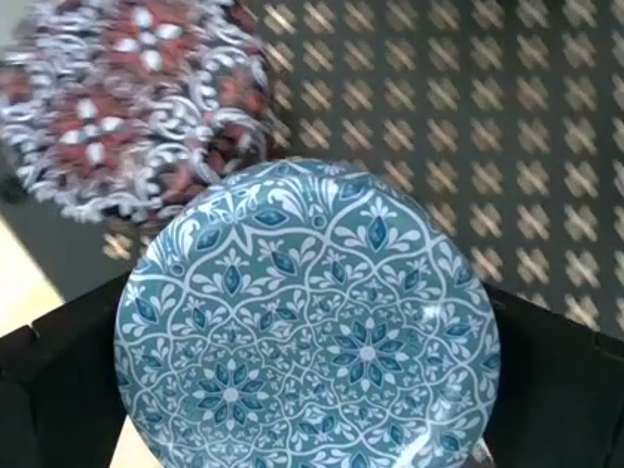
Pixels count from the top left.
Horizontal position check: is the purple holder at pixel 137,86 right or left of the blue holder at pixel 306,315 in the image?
left
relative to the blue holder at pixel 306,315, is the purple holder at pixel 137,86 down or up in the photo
up
